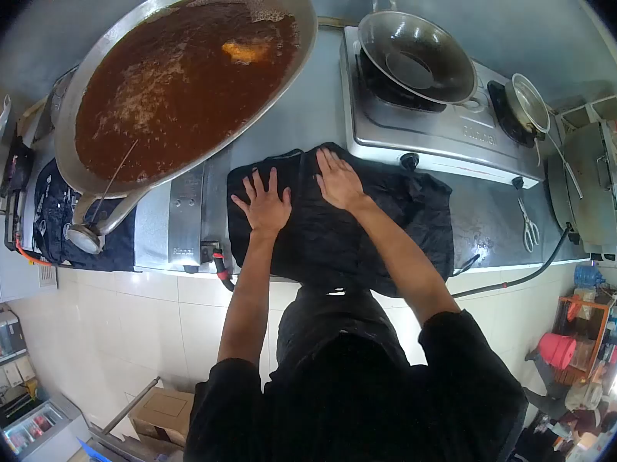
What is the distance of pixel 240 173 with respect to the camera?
0.55 metres

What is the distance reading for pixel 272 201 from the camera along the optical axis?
0.50 m

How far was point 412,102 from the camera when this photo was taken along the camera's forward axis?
44.0cm

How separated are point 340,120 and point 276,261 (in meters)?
0.39

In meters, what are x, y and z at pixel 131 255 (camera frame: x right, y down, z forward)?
(-0.491, 0.066, 0.521)

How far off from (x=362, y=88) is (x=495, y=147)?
0.40 metres

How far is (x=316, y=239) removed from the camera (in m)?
0.54

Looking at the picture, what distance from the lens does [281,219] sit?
19.44 inches

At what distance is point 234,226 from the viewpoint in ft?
1.74

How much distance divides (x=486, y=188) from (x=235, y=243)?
0.74 m

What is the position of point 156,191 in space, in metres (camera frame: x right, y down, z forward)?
(-0.406, -0.107, 0.535)

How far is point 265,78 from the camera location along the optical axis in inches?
11.45

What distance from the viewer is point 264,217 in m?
0.49

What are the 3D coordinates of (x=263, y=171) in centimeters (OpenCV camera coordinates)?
(-10.5, -14.0, 53.9)

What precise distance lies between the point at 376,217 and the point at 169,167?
1.190 feet

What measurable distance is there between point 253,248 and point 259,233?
33 mm

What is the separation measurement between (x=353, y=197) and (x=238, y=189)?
10.53 inches

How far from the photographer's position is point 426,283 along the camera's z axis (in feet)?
1.09
